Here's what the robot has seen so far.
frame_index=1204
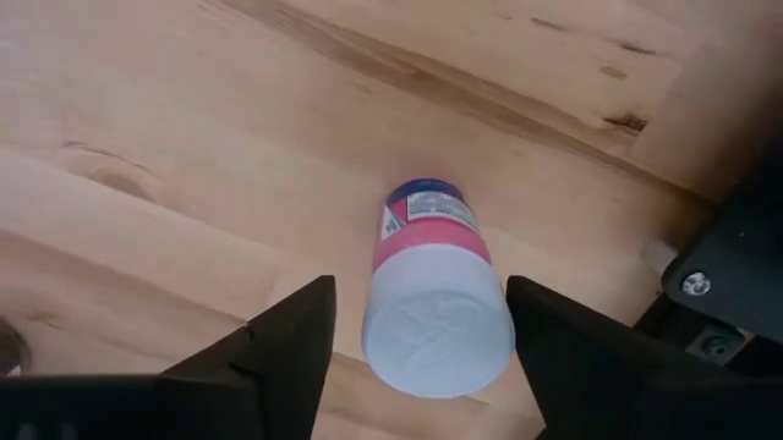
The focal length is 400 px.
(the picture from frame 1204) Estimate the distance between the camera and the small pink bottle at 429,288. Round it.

9cm

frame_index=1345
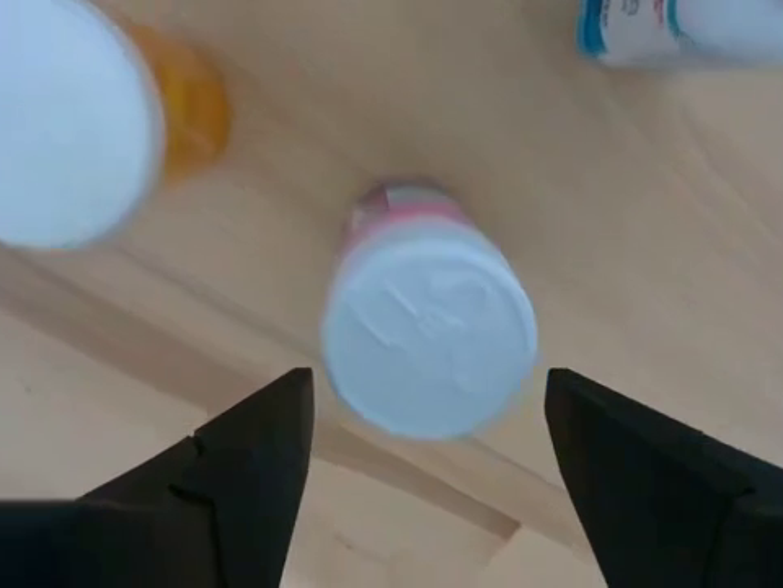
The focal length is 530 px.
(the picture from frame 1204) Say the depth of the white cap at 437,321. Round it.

9cm

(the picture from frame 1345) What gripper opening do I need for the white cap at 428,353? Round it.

4cm

